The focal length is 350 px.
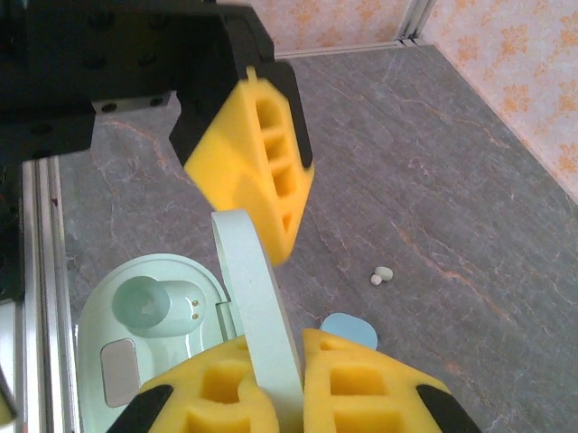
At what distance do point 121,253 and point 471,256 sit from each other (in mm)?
432

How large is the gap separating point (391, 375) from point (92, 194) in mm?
447

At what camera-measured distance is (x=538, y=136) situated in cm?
58.7

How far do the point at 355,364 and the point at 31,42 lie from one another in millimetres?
106

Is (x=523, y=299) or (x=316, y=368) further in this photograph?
(x=523, y=299)

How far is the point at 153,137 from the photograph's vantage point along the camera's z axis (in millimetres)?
486

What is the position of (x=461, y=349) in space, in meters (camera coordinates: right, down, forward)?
(0.188, 0.152, 0.392)

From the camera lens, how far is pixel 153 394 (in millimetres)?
61

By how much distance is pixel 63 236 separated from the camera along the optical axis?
391mm

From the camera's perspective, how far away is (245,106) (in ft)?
0.365

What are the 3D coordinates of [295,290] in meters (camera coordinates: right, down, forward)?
(0.004, 0.087, 0.400)

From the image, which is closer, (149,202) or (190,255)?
(190,255)

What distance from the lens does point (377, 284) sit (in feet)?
1.357

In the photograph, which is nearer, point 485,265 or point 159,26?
point 159,26

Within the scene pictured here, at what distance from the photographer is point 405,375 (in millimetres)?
66

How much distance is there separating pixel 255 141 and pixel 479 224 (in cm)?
46.8

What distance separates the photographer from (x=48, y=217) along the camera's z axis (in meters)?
0.399
